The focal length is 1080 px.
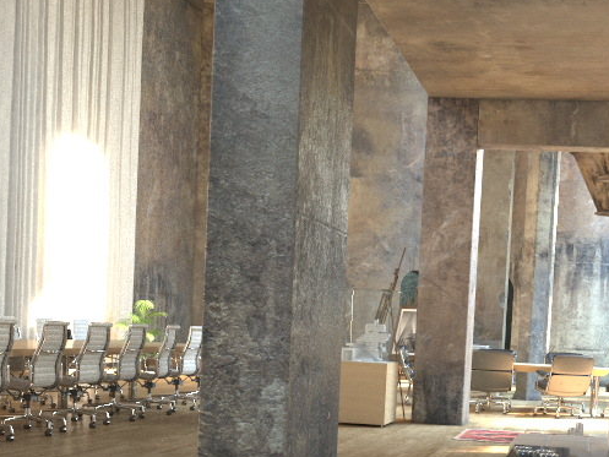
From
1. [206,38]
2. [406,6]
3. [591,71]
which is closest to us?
[406,6]

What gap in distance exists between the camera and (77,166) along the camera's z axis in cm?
2172

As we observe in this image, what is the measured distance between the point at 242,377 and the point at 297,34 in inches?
64.9

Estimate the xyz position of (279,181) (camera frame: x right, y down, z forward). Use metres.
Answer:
(-0.11, -0.21, 5.29)

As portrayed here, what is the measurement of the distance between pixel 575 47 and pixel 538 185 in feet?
27.5

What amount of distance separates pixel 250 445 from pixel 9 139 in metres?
15.1

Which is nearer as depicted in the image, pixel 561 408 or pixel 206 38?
pixel 561 408

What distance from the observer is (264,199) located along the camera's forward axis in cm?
530

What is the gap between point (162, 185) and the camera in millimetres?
26124

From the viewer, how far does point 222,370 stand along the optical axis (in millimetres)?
5276

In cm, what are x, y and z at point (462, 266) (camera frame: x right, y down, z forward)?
(186, 44, 1270)

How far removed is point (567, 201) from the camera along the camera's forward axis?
25594 millimetres

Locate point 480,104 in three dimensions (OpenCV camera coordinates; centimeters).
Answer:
(207, -144, 1283)

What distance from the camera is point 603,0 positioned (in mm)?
8932

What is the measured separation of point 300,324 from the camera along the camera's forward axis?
5385mm

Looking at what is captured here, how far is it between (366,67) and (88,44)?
24.9 feet

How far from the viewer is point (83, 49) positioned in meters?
21.9

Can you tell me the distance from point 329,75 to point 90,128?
55.6 feet

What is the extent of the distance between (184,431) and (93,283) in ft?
39.9

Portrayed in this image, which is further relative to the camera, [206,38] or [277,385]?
[206,38]

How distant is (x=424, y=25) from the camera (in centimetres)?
1006

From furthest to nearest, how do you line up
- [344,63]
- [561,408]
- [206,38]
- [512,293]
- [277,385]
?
1. [206,38]
2. [512,293]
3. [561,408]
4. [344,63]
5. [277,385]

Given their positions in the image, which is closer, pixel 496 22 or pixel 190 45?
pixel 496 22
